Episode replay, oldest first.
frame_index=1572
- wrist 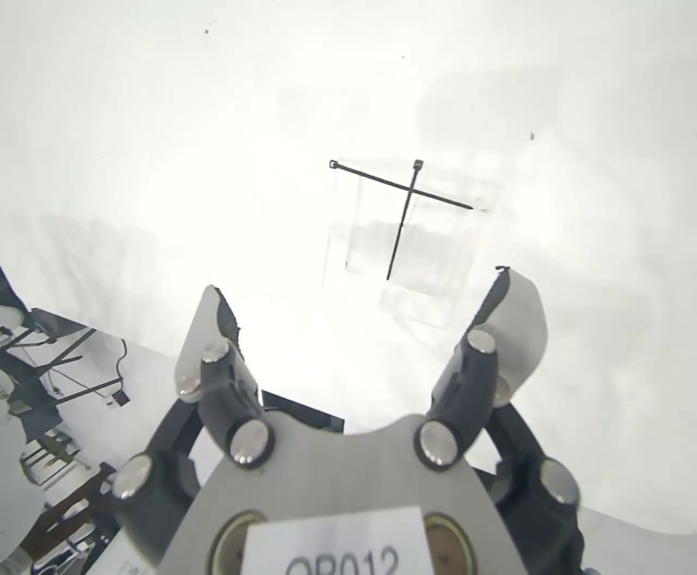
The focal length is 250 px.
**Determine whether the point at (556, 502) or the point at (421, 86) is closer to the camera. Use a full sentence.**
Of the point at (421, 86) and the point at (556, 502), the one nearer the lens is the point at (556, 502).

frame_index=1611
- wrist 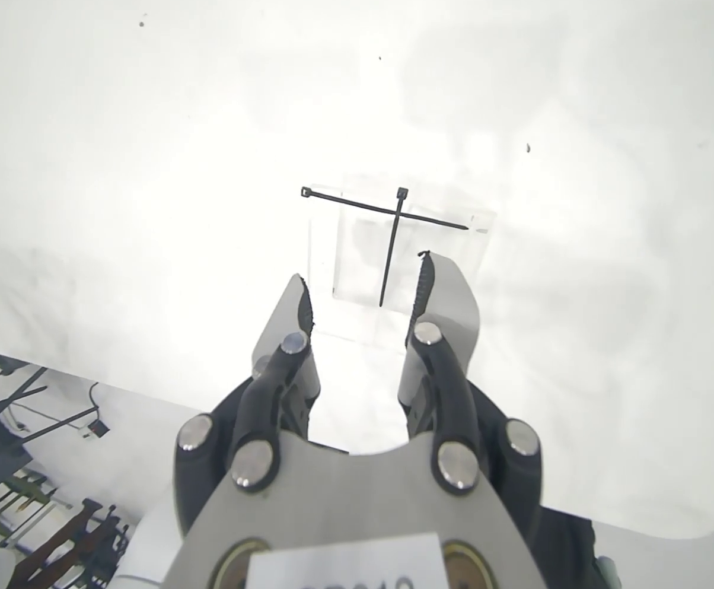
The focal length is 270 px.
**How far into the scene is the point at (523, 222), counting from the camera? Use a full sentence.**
The range from the camera to the point at (523, 222) is 14.0 cm.

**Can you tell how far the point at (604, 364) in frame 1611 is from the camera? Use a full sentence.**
Seen from the camera, the point at (604, 364) in frame 1611 lies at a depth of 16.2 cm.

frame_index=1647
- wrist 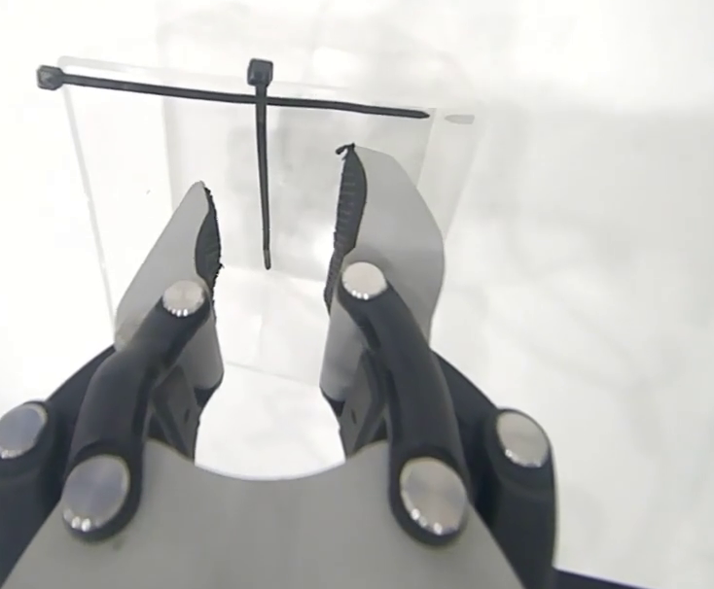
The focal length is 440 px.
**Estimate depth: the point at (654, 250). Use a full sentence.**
The camera sees the point at (654, 250) at a depth of 14.2 cm.

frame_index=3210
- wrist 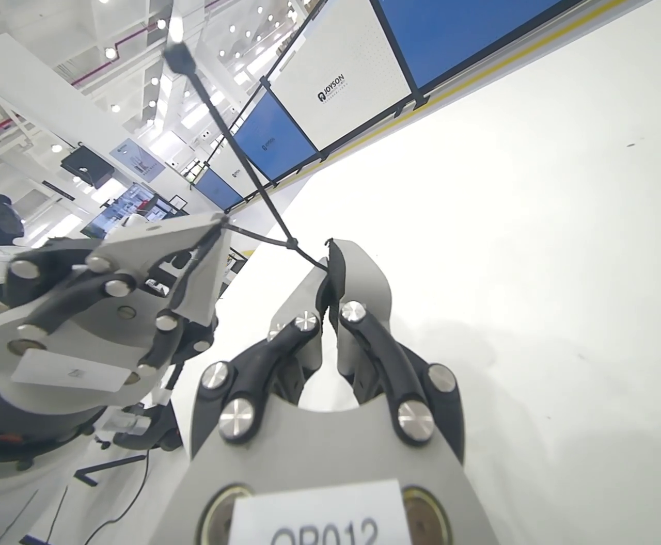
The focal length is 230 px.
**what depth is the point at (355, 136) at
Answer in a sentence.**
The distance between the camera and the point at (355, 136) comes out to 248.1 cm.

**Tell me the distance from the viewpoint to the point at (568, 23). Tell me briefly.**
The depth at the point at (568, 23) is 115.1 cm.

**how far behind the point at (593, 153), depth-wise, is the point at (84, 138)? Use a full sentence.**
Compared with the point at (593, 153), the point at (84, 138) is farther from the lens by 248.0 cm.

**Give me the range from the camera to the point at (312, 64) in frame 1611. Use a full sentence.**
From the lens, the point at (312, 64) in frame 1611 is about 13.6 cm away.

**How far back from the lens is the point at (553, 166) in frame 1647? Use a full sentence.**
The camera sees the point at (553, 166) in frame 1647 at a depth of 12.5 cm.

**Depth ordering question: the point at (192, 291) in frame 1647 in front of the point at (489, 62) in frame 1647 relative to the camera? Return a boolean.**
True

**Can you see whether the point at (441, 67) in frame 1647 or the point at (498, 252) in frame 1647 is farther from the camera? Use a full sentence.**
Between the point at (441, 67) in frame 1647 and the point at (498, 252) in frame 1647, the greater distance from the camera belongs to the point at (498, 252) in frame 1647.

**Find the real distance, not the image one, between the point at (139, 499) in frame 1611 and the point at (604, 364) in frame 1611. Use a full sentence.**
The distance separating the point at (139, 499) in frame 1611 and the point at (604, 364) in frame 1611 is roughly 352.7 cm.

